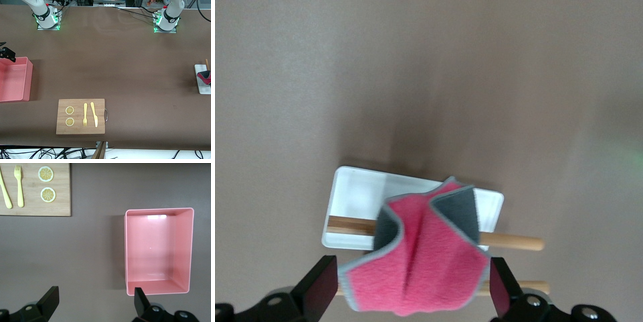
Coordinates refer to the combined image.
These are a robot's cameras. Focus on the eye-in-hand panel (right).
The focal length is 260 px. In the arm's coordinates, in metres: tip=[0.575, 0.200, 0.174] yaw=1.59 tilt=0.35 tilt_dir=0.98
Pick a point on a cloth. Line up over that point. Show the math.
Cloth: pixel (416, 262)
Going straight down, the gripper lands at: (398, 219)
Error right in the image ≈ 0.011 m
Error up in the image ≈ -0.034 m
Image right, in the arm's axes = (cos(yaw), sin(yaw)) = (cos(1.59), sin(1.59)) = (-0.019, 1.000)
Image up, in the arm's axes = (-sin(yaw), cos(yaw)) = (-1.000, -0.019)
Move = error right * image right + error up * image up = 0.011 * (-0.019, 1.000) + (-0.034) * (-1.000, -0.019) = (0.034, 0.012) m
New position = tip + move = (0.575, 0.200) + (0.034, 0.012) = (0.609, 0.212) m
Length of the move = sqrt(0.034^2 + 0.012^2) = 0.036 m
Lined up already (within 0.02 m)? 0.036 >= 0.02, so no
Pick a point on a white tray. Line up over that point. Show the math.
White tray: pixel (356, 195)
Going straight down, the gripper lands at: (398, 219)
Error right in the image ≈ -0.033 m
Error up in the image ≈ -0.021 m (measured parallel to the ground, though from here the point appears above the landing spot)
Image right, in the arm's axes = (cos(yaw), sin(yaw)) = (cos(1.59), sin(1.59)) = (-0.019, 1.000)
Image up, in the arm's axes = (-sin(yaw), cos(yaw)) = (-1.000, -0.019)
Move = error right * image right + error up * image up = -0.033 * (-0.019, 1.000) + (-0.021) * (-1.000, -0.019) = (0.022, -0.033) m
New position = tip + move = (0.575, 0.200) + (0.022, -0.033) = (0.597, 0.167) m
Length of the move = sqrt(0.022^2 + (-0.033)^2) = 0.040 m
Lined up already (within 0.02 m)? 0.040 >= 0.02, so no
